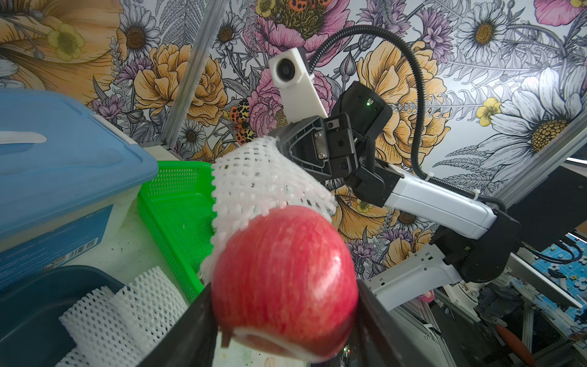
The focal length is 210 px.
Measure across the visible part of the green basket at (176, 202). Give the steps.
Actual span ≈ 28.7 cm
Edges: (176, 161), (176, 278)
Span in the image = 278 - 161 = 117 px
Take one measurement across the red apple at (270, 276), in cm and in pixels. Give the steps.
Actual span ≈ 5.8 cm
Edges: (216, 264), (357, 295)
Span in the image = √((357 - 216)² + (295 - 264)²) = 144 px
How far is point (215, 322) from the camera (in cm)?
8.7
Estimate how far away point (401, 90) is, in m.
0.613
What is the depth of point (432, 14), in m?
0.549
